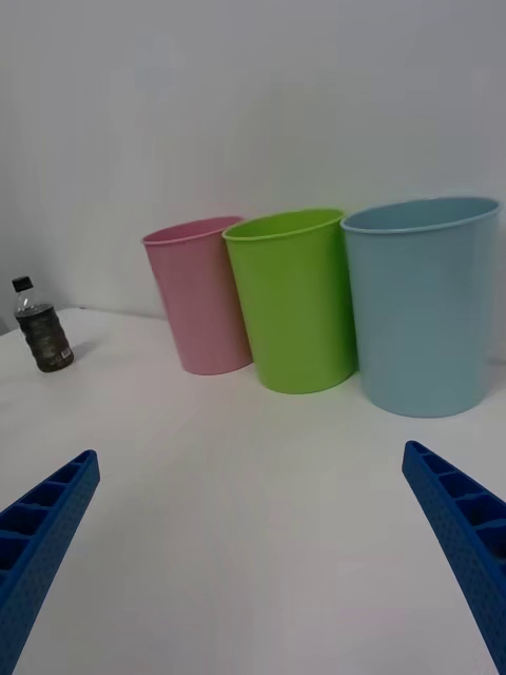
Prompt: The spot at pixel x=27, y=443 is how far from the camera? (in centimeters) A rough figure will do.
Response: 59

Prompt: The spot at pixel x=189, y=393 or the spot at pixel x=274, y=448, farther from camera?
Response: spot at pixel x=189, y=393

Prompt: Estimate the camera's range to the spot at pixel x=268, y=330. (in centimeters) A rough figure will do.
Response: 53

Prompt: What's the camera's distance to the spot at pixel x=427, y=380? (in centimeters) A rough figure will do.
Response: 44

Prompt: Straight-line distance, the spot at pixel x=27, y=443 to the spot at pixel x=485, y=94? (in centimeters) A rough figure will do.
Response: 69

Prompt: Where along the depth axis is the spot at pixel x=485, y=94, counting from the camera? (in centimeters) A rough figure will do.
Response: 40

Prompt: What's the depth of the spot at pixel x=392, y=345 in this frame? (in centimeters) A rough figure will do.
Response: 44

